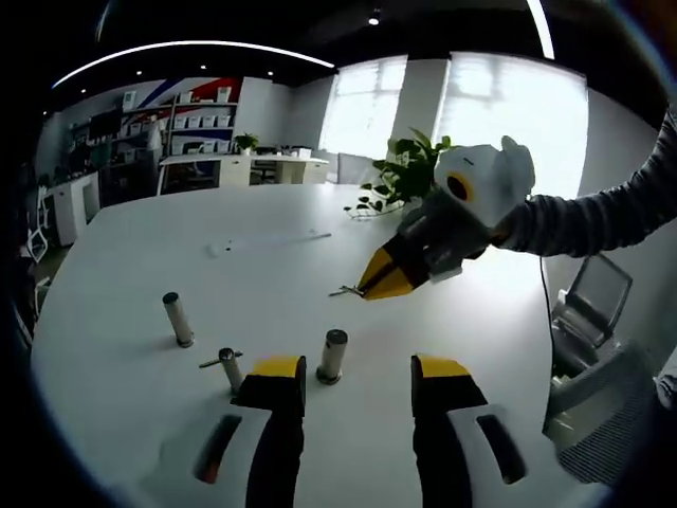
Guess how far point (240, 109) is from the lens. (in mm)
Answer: 3780
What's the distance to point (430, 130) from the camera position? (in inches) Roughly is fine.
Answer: 90
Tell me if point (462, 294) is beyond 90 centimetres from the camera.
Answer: no
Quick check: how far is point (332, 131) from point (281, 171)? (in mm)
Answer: 1349
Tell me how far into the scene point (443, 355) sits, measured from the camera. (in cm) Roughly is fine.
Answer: 27
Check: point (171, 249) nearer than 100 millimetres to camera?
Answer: no
